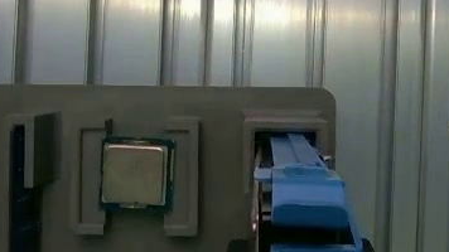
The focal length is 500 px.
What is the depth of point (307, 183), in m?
0.128
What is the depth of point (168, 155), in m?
0.251
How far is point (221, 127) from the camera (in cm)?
26.2
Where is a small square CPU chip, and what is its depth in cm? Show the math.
Pixel: (136, 164)
Endpoints: (101, 172), (169, 172)
Size in pixels = 169 - 101 = 68 px
True size: about 3.4 cm
Depth = focal length * true size / size in pixels = 500 * 3.4 / 68 = 25.0 cm
